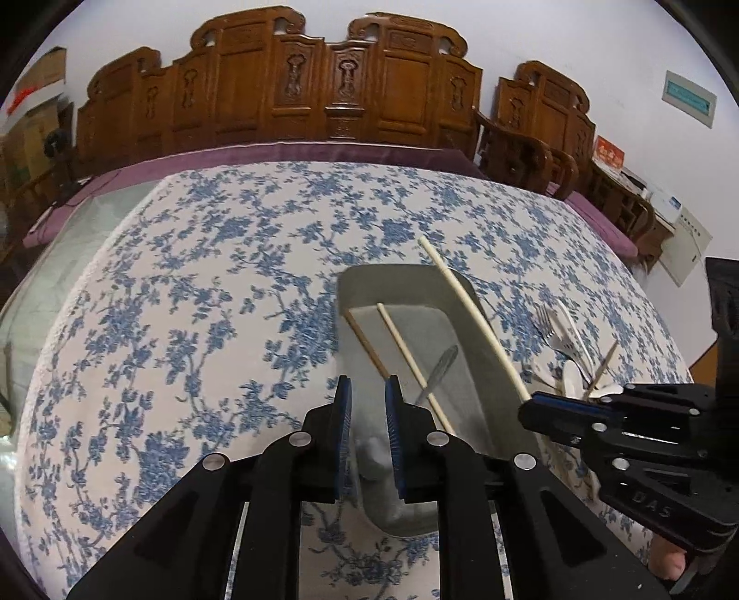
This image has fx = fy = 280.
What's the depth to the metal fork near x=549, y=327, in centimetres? 29.8
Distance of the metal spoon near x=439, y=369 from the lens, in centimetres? 24.0
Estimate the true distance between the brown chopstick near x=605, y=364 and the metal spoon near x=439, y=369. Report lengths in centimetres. 24.6
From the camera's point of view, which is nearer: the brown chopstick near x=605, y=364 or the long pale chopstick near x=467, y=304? long pale chopstick
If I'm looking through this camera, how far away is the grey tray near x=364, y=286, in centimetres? 26.1
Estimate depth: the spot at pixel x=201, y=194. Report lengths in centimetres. 41.6
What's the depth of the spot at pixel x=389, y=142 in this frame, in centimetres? 105.0
